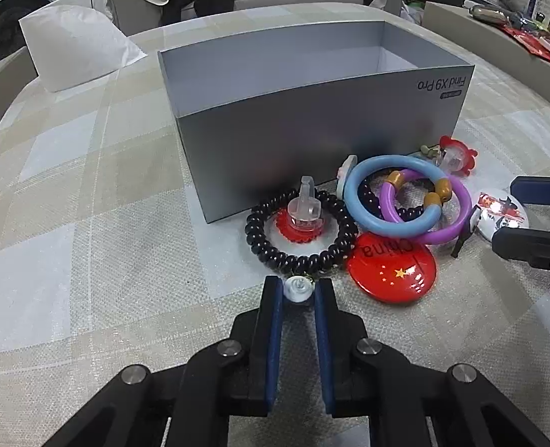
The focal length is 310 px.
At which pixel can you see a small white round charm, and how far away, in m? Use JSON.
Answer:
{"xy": [297, 286], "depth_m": 0.124}

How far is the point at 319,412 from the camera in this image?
0.325 feet

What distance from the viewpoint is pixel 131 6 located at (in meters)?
0.837

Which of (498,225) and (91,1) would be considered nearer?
(498,225)

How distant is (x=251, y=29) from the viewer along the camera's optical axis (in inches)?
15.06

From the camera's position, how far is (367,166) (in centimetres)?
15.5

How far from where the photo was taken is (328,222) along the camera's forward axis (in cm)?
15.6

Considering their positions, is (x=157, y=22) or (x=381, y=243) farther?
(x=157, y=22)

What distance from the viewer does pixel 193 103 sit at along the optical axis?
20.1cm

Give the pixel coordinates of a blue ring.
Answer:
(361, 216)

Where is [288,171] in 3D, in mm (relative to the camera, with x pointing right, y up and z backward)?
(7, 26, -155)

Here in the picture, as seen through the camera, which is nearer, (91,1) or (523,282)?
(523,282)

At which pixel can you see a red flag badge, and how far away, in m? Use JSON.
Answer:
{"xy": [391, 271], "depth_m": 0.127}

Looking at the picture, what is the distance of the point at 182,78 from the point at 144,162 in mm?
62

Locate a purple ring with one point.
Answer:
(460, 221)

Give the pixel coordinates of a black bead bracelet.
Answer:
(259, 251)

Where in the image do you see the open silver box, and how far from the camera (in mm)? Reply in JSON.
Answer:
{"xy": [296, 111], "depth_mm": 130}

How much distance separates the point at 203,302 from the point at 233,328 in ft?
0.135

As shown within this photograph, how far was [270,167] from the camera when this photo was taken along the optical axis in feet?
0.487

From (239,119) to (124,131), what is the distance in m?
0.151

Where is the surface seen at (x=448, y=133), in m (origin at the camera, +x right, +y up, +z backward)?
(0.123, 0.064, -0.190)

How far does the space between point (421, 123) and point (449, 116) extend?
29 millimetres

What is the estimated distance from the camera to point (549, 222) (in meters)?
0.147
